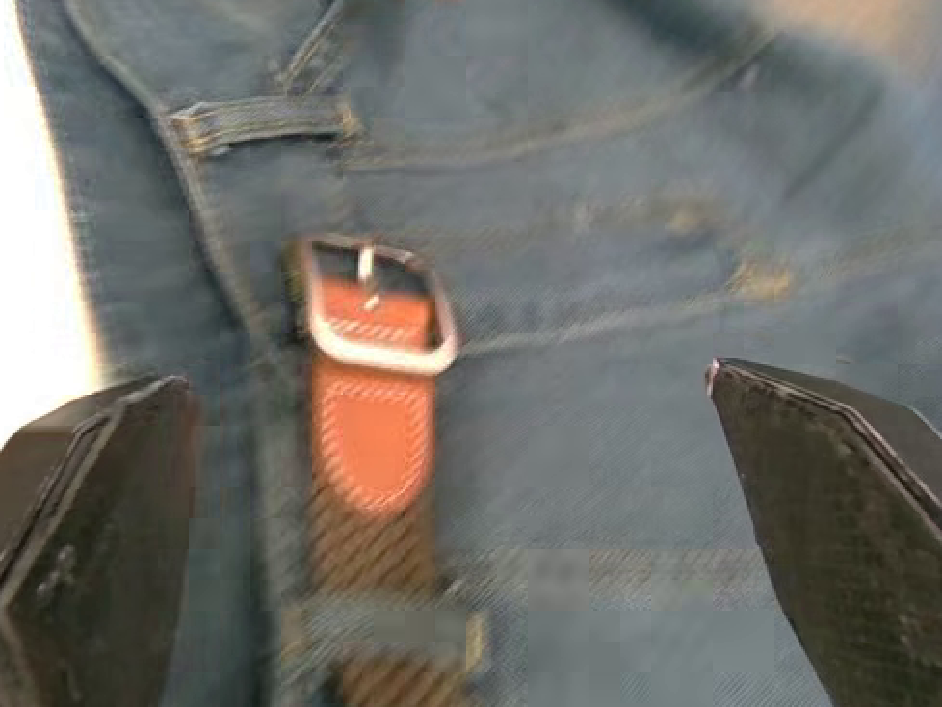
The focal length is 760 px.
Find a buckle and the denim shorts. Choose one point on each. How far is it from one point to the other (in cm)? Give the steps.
Buckle: pixel (407, 361), depth ≈ 18.2 cm
Denim shorts: pixel (680, 141), depth ≈ 26.9 cm
Offset in the image plane ≈ 12.3 cm
Depth offset = 26.9 − 18.2 = 8.7 cm
Straight-line distance = √(offset in the image plane² + depth offset²) = √(12.3² + 8.7²) = 15.1 cm
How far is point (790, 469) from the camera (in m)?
0.083
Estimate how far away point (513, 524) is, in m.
0.190
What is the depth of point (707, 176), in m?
0.263
